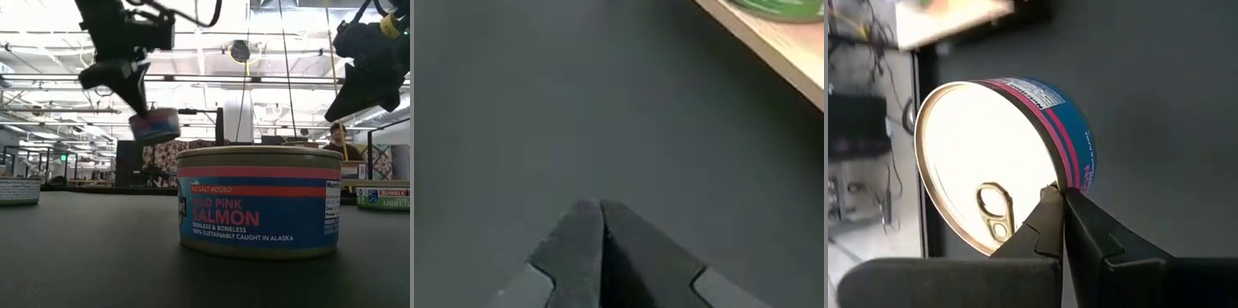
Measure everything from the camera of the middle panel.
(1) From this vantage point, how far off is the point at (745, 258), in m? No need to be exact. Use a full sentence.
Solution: Relative to the camera, the point at (745, 258) sits at a depth of 0.24 m.
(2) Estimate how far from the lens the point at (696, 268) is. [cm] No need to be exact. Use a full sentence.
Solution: The depth of the point at (696, 268) is 8 cm.
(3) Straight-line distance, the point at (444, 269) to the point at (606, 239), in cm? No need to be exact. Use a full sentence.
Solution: The direct distance between the point at (444, 269) and the point at (606, 239) works out to 17 cm.
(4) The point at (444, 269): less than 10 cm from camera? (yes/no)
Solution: no
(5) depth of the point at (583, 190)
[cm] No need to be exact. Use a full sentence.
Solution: The distance between the lens and the point at (583, 190) is 25 cm.
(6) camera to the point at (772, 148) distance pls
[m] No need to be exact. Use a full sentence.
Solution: Along the camera's viewing axis, the point at (772, 148) is 0.26 m out.
